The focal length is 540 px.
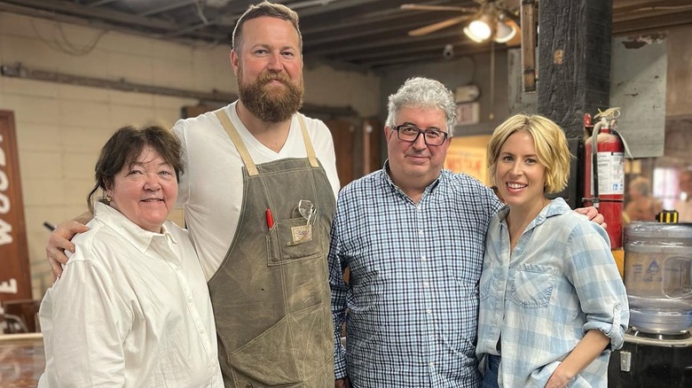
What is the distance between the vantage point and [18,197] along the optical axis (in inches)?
199

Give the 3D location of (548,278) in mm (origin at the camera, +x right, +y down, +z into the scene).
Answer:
(599, 250, 1606)

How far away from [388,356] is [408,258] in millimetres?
335

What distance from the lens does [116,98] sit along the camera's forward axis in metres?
5.94

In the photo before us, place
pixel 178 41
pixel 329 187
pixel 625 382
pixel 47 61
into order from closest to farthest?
pixel 329 187, pixel 625 382, pixel 47 61, pixel 178 41

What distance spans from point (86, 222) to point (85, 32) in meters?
4.87

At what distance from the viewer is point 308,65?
314 inches

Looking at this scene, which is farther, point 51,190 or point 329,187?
point 51,190

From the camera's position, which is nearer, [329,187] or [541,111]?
[329,187]

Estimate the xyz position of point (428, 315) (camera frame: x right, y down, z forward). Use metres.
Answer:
(0.27, 0.40, 1.79)

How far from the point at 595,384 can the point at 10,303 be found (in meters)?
4.64

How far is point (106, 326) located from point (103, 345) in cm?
5

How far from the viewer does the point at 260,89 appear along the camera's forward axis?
1.69m

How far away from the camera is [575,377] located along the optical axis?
5.28 feet

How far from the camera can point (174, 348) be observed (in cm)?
143

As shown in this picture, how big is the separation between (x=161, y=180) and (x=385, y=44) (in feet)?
20.3

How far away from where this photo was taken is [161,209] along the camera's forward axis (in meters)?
1.49

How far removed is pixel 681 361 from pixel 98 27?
574 cm

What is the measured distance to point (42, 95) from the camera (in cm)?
538

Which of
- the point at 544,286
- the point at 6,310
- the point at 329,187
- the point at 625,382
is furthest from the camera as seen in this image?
the point at 6,310

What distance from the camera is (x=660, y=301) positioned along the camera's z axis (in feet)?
8.48

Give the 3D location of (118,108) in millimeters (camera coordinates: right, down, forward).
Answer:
(-2495, -939, 5965)

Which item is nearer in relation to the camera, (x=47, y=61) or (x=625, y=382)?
(x=625, y=382)
